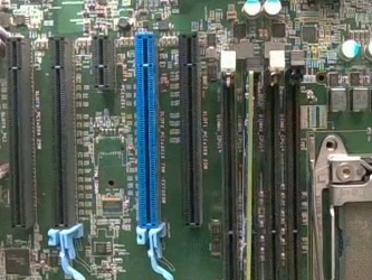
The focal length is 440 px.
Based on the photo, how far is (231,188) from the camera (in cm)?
21.4

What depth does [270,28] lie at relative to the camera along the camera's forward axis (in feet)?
0.693

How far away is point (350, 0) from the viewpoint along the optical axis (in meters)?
0.207

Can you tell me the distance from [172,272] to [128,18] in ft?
0.416

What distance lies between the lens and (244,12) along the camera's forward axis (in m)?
0.209

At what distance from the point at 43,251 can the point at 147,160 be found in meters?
0.071

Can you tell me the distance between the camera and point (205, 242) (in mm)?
218

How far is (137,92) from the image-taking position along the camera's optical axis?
0.211m

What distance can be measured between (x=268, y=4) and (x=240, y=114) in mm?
53

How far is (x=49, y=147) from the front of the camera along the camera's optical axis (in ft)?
0.734

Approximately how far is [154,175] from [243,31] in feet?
0.267

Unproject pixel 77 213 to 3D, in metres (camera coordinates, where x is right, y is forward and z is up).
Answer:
(-0.053, 0.224, -0.036)

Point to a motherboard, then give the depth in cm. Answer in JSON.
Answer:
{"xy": [114, 160], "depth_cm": 22.1}

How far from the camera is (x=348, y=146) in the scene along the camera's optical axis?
0.210 metres

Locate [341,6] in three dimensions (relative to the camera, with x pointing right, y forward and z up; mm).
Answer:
(76, 208, 65)
